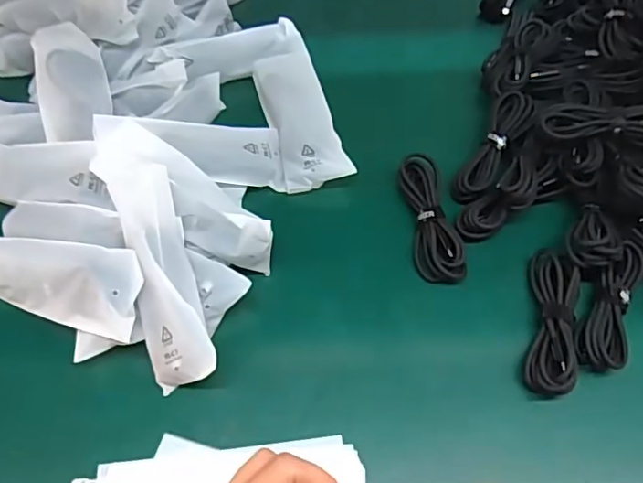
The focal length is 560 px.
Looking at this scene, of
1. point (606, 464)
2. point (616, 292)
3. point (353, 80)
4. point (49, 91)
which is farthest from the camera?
point (353, 80)

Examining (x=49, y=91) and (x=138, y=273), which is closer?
(x=138, y=273)

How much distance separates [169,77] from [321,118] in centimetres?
14.6

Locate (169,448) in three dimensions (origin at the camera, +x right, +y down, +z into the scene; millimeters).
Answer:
(-101, 138, 371)

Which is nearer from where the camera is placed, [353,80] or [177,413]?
[177,413]

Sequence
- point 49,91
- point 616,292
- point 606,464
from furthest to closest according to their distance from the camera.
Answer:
1. point 49,91
2. point 616,292
3. point 606,464

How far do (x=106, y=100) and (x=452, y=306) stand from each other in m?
0.351

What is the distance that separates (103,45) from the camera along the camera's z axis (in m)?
0.528

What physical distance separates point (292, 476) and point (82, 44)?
1.409 feet

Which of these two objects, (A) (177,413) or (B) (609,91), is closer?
(A) (177,413)

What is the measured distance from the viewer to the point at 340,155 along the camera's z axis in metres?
0.478

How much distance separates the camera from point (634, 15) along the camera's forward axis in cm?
50.9

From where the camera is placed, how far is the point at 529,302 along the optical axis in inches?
17.00

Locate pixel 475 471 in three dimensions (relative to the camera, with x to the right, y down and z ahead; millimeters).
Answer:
(103, 153, 373)

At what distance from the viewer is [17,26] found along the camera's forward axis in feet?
1.760

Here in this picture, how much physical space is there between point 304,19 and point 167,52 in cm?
16.7

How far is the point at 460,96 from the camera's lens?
552 mm

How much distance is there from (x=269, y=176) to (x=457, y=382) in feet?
0.737

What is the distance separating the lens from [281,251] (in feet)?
1.515

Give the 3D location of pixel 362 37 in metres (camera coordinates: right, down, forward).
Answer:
(0.044, -0.221, 0.604)

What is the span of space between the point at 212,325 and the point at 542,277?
0.252 meters

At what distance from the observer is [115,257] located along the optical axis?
1.283 ft

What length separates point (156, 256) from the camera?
384 millimetres
